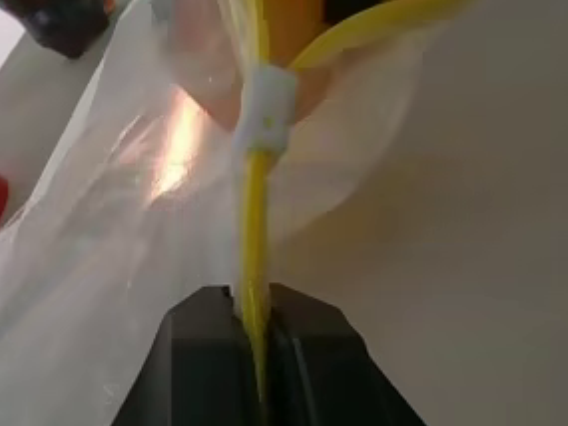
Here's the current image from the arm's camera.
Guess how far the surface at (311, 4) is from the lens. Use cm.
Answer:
12.7
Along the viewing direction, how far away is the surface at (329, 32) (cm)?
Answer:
12.4
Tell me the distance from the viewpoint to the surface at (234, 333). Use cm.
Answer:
8.1
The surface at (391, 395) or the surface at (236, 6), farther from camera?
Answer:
surface at (236, 6)
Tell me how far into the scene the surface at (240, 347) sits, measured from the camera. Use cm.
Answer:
7.9
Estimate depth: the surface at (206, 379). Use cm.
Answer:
7.3
